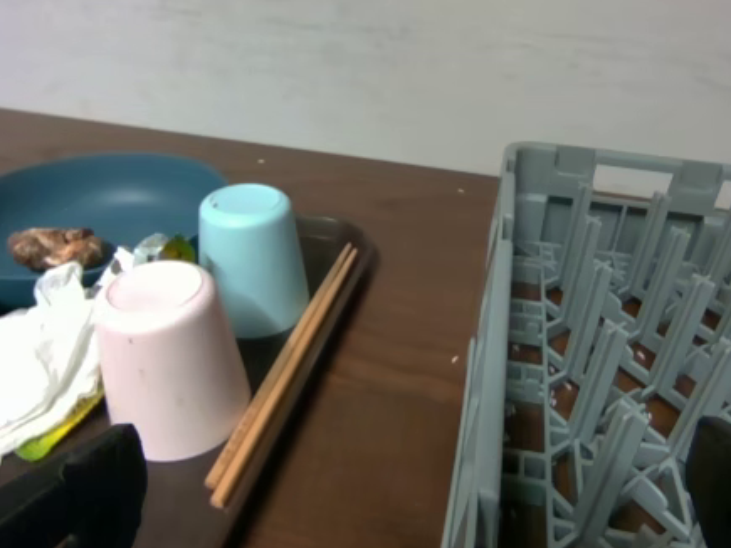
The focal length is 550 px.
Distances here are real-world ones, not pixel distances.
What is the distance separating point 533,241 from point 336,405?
206 millimetres

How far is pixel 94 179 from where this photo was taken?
19.40 inches

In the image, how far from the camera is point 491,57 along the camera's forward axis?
536 mm

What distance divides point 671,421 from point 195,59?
59.5 centimetres

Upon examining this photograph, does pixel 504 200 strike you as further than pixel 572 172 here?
No

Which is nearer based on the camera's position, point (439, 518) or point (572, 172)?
point (439, 518)

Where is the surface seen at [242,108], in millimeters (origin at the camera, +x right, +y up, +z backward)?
(-142, 194, -648)

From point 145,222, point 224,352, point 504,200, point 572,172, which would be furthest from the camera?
point 145,222

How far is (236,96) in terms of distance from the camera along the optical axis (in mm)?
643

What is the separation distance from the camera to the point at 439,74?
1.837 ft

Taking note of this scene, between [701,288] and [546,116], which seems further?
[546,116]

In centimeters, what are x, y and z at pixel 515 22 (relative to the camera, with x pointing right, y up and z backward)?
(14.5, 24.3, -51.3)

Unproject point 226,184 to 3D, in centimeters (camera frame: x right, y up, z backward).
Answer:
(-11.1, 7.3, -45.0)

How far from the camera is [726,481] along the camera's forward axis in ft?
0.25

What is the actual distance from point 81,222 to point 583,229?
40.8cm

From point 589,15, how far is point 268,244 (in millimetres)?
380

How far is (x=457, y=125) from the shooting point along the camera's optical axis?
582mm

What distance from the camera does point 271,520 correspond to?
10.53 inches

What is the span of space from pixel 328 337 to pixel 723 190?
33.3cm

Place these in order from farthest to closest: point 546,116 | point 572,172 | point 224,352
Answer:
point 546,116, point 572,172, point 224,352

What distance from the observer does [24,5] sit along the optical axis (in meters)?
0.66

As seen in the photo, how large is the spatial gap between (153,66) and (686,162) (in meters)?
0.58

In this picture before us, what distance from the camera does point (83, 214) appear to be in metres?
0.48
